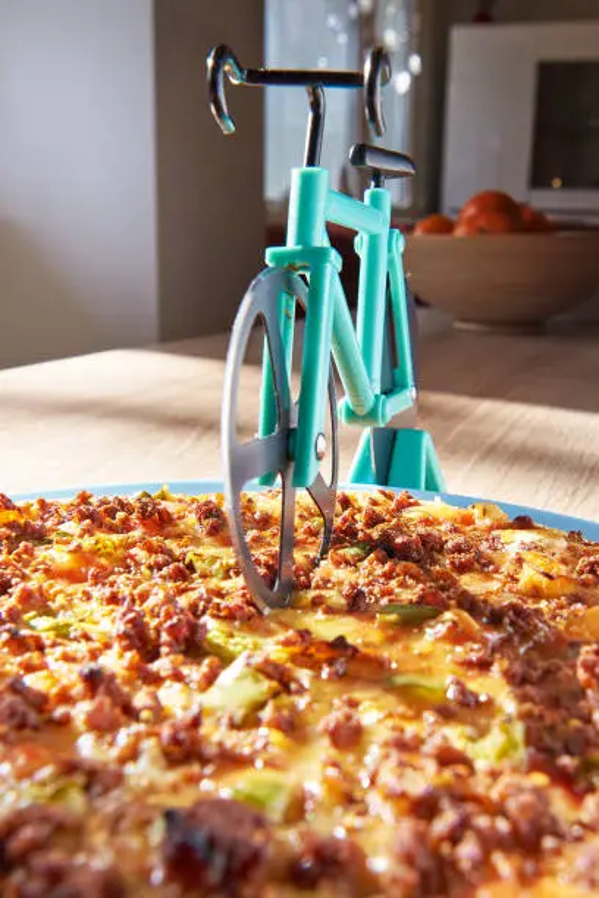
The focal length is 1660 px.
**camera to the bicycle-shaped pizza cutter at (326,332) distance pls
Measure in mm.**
342 mm

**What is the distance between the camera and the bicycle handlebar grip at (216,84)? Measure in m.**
0.343 m

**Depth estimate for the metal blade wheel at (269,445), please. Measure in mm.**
329 mm

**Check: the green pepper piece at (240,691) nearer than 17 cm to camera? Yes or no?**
No

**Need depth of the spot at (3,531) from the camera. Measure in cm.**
39.5 cm

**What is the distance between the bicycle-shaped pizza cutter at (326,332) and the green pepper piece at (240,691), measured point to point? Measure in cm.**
7.9 cm

